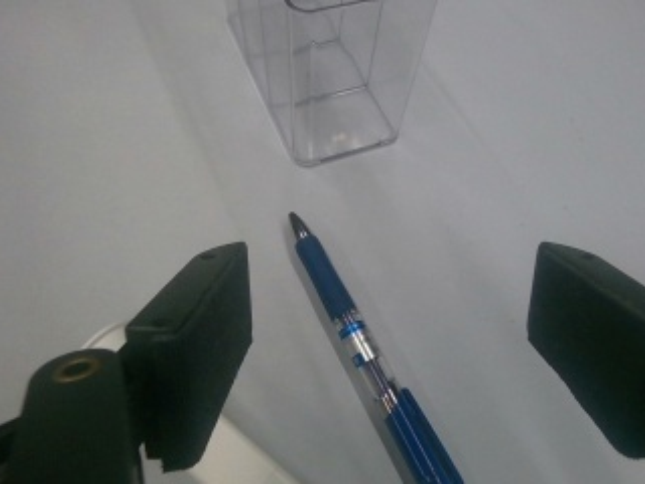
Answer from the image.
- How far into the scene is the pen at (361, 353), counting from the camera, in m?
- That's 0.171 m.
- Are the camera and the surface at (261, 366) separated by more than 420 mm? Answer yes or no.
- no
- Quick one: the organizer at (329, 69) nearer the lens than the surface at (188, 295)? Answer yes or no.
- no
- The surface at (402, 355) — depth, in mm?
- Looks like 181 mm.
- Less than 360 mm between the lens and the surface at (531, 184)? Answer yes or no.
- yes
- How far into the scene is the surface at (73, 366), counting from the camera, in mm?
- The surface at (73, 366) sits about 66 mm away.
